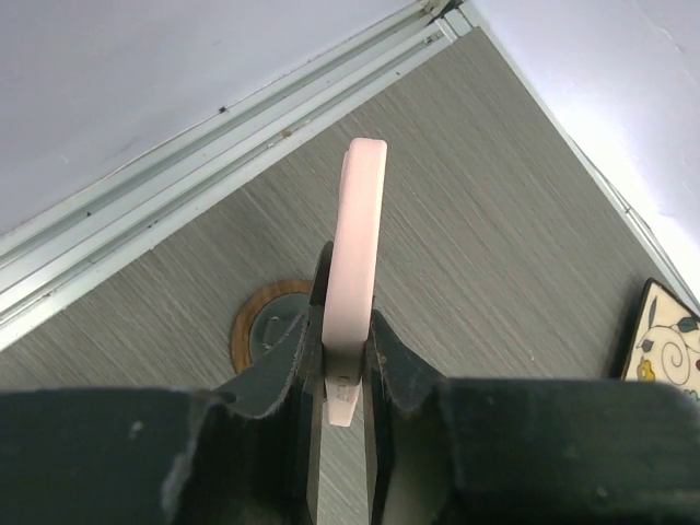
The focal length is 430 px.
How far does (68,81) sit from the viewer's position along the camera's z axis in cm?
21.5

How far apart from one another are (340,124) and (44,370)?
0.28m

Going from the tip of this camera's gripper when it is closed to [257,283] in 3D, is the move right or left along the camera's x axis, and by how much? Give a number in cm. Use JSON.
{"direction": "left", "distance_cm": 6.4}

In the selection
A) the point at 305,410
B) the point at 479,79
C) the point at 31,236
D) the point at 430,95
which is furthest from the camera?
the point at 479,79

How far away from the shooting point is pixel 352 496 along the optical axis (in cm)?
30.3

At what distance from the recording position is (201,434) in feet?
0.10

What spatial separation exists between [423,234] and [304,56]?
202 millimetres

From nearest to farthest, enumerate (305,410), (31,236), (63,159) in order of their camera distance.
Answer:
1. (305,410)
2. (63,159)
3. (31,236)

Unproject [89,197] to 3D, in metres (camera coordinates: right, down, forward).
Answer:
(-0.194, -0.050, 0.315)

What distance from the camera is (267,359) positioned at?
0.10 meters

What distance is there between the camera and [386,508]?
0.236ft

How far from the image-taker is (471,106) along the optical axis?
0.44 m

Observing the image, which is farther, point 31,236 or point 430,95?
point 430,95

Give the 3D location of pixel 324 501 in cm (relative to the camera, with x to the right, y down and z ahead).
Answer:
(-1.8, 16.3, 29.4)

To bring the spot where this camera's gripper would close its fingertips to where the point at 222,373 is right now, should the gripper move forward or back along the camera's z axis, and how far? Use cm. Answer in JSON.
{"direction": "forward", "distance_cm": 13.7}

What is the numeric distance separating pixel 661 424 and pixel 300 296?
285 mm

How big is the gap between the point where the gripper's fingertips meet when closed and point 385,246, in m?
0.21

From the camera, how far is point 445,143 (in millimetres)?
411

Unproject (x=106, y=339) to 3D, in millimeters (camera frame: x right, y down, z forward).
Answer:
(-151, 46, 264)

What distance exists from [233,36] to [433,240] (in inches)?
8.74

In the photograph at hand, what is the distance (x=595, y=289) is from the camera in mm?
450

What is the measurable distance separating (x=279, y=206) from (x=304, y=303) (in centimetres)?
7.8

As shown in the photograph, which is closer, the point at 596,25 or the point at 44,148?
the point at 44,148

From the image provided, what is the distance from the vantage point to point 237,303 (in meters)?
0.30

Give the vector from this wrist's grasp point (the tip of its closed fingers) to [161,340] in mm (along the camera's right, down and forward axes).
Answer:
(-119, 31, 127)

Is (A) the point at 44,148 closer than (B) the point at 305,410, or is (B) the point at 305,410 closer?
(B) the point at 305,410

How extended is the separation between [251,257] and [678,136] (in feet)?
1.52
